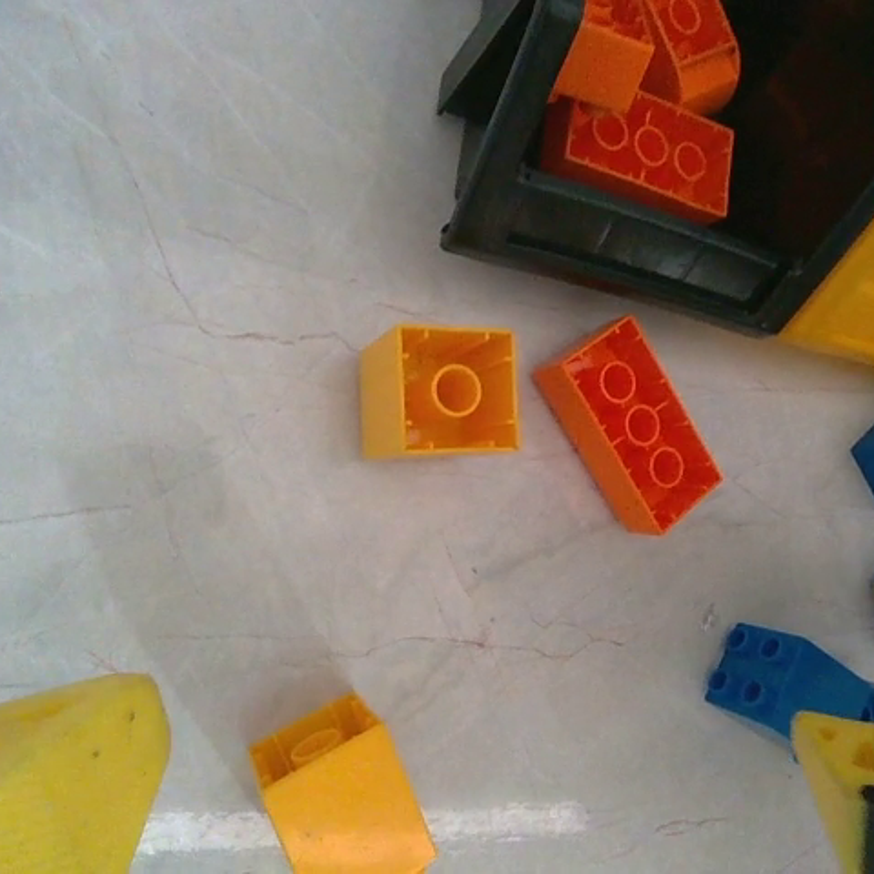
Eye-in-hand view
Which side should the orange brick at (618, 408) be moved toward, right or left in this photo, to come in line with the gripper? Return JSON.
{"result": "left"}
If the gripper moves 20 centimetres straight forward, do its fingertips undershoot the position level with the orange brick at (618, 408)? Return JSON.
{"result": false}
